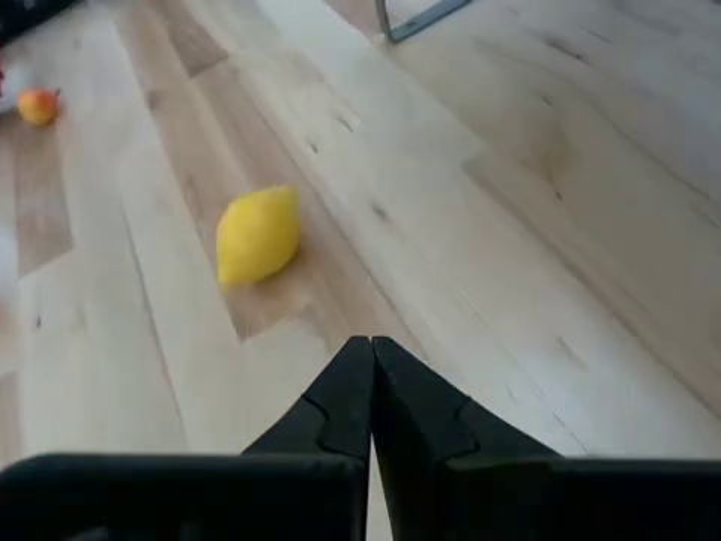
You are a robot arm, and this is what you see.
Query: In a camera coordinate system whose z axis points into the scene, would the small orange-yellow fruit near (x=39, y=104) sit at a lower z than the yellow plastic lemon?
Result: No.
Query: If a sensor reports each object's distance from the lens in meters, which reading would be higher, the small orange-yellow fruit near (x=39, y=104) or the yellow plastic lemon?
Result: The small orange-yellow fruit.
Query: If a spotlight sweeping sideways lit the yellow plastic lemon first and then the small orange-yellow fruit near (x=39, y=104), which way was it moving, left or right?
Result: Left.
Query: Does nudging the yellow plastic lemon toward the right edge of the picture mean closing in on the small orange-yellow fruit near (x=39, y=104) sideways?
Result: No.
